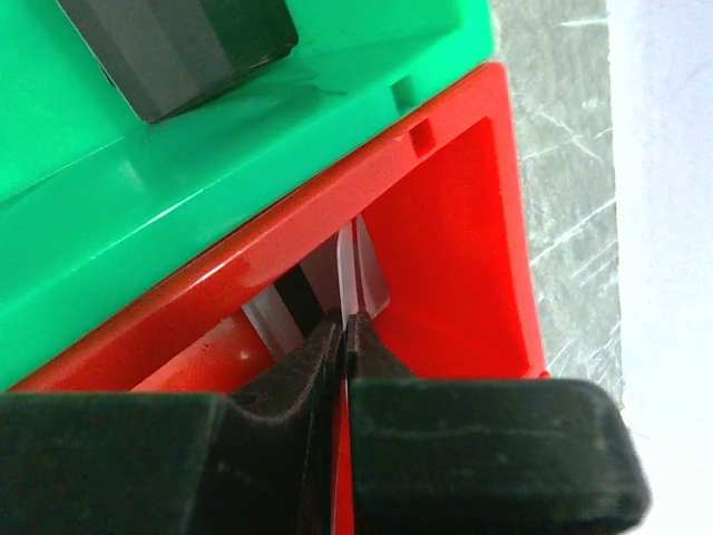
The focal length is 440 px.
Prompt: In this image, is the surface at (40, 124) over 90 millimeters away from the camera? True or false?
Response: True.

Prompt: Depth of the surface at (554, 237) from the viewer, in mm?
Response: About 324 millimeters.

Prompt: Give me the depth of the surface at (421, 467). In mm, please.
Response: About 30 millimeters.

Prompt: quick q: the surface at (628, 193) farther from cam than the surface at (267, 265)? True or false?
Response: True.

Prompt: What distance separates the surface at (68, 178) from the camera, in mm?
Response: About 105 millimeters.

